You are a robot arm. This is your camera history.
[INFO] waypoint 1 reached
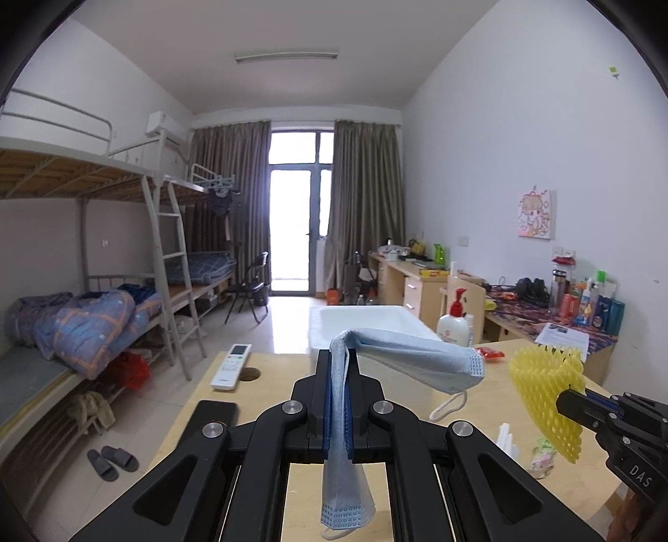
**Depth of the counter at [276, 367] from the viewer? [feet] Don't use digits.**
two feet

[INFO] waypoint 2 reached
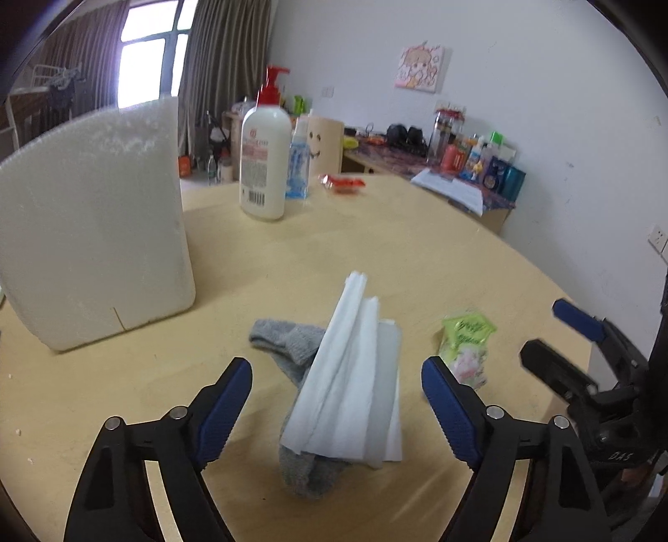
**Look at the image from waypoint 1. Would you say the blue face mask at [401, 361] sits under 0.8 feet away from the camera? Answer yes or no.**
yes

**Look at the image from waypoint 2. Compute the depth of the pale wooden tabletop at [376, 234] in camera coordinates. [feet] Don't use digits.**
one foot

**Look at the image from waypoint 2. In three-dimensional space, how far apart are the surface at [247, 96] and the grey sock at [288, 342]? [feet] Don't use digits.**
twelve feet

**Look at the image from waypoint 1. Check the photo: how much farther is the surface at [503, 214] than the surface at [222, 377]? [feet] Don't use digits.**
three feet

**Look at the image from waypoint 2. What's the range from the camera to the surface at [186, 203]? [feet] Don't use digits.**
one foot

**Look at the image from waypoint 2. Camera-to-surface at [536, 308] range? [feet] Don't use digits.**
one foot

